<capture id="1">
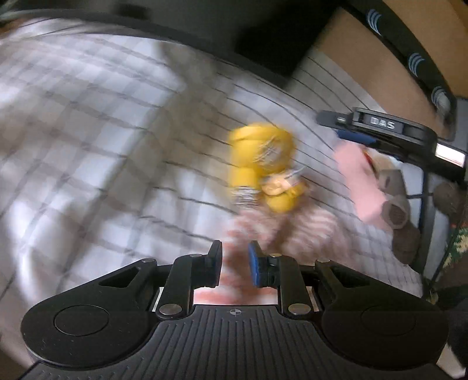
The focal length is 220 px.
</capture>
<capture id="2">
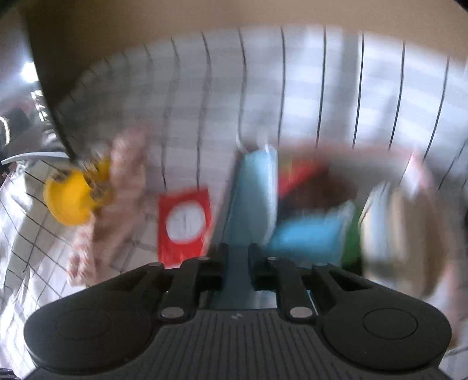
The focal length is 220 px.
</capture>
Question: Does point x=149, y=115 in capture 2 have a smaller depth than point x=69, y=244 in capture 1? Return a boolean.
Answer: False

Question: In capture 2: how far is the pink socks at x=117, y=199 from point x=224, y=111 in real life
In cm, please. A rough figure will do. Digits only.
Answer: 17

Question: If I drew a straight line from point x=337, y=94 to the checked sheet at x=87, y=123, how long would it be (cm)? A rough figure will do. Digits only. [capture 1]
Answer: 51

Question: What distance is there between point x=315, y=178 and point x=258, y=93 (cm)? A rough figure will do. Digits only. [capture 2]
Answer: 13

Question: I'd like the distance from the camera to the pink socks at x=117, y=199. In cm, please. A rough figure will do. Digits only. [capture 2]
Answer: 24

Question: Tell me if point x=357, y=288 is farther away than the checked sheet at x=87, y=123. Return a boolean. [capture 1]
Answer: False

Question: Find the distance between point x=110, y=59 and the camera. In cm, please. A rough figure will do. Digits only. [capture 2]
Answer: 26

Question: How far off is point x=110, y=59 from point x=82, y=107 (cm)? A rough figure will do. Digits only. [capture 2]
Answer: 12

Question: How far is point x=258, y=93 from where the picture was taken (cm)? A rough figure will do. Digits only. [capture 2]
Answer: 23

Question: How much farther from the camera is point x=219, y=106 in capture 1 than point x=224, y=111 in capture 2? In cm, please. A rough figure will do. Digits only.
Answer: 12

